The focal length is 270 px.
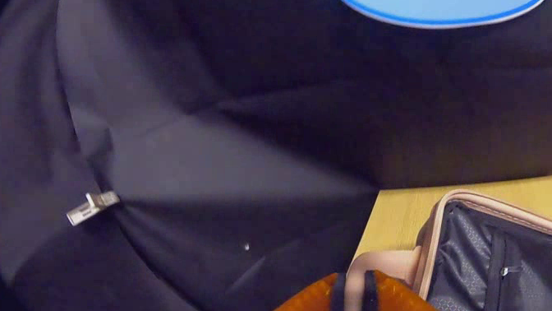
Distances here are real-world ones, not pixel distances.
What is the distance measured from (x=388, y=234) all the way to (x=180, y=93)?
1.385 feet

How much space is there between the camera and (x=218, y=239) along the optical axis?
41.7 centimetres

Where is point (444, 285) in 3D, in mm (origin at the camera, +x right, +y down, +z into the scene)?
(112, 110, 139)

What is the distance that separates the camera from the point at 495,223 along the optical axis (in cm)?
15.3

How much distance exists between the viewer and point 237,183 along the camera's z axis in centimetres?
41.5

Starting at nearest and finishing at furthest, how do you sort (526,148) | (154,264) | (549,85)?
1. (549,85)
2. (526,148)
3. (154,264)

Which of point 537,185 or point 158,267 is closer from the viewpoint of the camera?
point 537,185

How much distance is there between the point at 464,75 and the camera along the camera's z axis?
24.7 cm

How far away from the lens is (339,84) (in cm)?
33.2

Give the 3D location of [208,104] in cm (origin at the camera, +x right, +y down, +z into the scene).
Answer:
(-11.2, -8.8, 40.6)

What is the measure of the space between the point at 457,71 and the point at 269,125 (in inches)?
11.09

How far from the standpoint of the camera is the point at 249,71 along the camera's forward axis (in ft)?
1.185

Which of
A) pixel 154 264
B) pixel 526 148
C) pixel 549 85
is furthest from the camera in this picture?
pixel 154 264

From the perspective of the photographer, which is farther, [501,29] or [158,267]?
[158,267]

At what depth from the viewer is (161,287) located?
0.369 m

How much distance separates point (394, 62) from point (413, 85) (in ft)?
0.146

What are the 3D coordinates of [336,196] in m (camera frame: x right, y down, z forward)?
(0.102, 0.080, 0.439)

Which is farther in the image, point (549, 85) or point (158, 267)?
point (158, 267)

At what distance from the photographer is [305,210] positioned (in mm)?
441

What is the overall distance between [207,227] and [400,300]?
14.37 inches

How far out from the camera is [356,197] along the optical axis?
44.0 centimetres

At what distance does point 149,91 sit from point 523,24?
53.4 centimetres

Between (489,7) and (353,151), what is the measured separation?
12.02 inches
